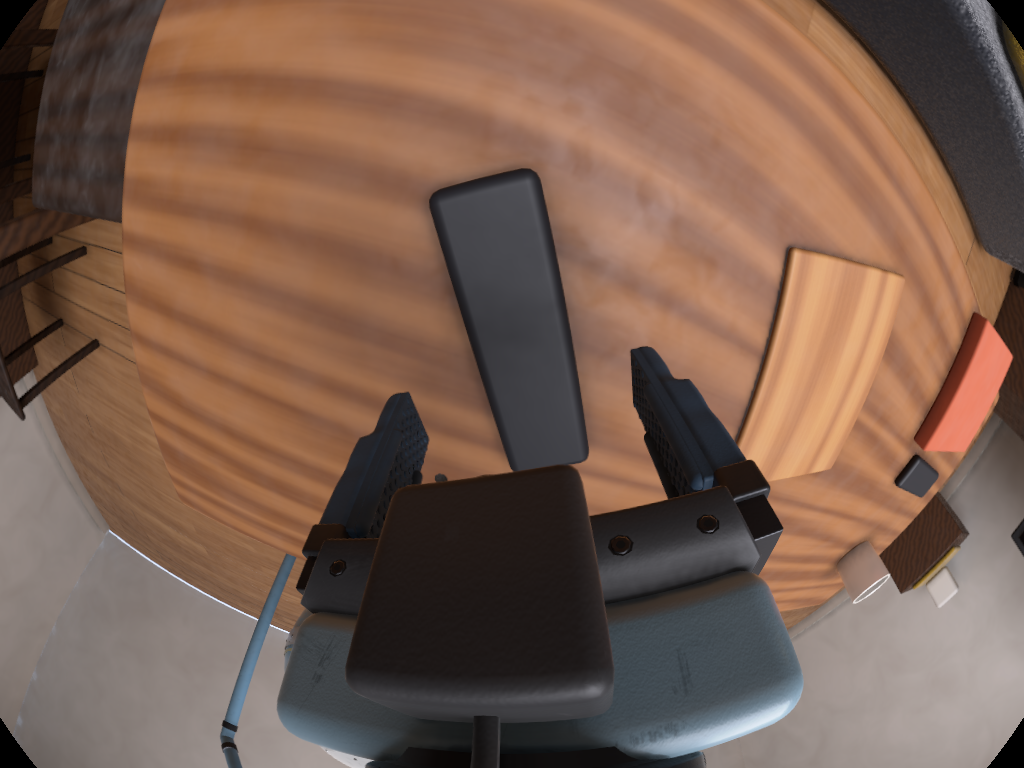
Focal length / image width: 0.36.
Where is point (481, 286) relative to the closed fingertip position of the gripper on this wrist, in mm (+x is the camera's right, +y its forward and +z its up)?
(-21, 34, 58)

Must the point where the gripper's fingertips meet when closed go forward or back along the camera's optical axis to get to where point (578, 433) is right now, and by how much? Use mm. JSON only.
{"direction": "forward", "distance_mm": 86}

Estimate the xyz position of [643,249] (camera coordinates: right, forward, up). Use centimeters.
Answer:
(7.7, 19.6, 7.9)

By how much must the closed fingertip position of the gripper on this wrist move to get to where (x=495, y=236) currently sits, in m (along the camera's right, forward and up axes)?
(-0.013, 0.020, 0.081)

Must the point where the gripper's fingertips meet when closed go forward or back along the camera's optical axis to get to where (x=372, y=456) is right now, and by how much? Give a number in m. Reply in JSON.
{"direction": "back", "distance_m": 0.038}

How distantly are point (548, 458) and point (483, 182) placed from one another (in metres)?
0.182

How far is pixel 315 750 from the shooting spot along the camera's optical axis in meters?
1.304

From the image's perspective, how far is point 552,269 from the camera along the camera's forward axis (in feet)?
0.615

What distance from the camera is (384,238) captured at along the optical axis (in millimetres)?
194

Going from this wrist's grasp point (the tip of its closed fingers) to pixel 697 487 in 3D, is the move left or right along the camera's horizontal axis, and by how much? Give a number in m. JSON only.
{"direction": "right", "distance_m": 0.043}

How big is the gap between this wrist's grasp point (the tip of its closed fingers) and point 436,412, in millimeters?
116

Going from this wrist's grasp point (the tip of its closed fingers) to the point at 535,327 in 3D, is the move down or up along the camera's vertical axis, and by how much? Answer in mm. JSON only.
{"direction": "up", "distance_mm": 37}

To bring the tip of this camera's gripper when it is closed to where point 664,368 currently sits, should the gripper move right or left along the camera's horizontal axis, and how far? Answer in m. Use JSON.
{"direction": "right", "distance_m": 0.051}

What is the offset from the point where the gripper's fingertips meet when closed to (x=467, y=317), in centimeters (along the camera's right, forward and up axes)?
(-3.0, 4.4, 4.3)

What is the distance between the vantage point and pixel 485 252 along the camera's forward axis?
182 mm

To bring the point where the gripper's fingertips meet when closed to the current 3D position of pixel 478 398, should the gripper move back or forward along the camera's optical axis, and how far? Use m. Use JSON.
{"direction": "forward", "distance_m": 0.092}

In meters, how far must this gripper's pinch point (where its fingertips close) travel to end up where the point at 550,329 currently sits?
0.061

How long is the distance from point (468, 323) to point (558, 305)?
0.051 meters

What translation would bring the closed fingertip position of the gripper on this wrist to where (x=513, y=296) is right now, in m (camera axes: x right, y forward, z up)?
(-0.004, 0.036, 0.053)

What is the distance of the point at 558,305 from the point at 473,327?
0.049 metres
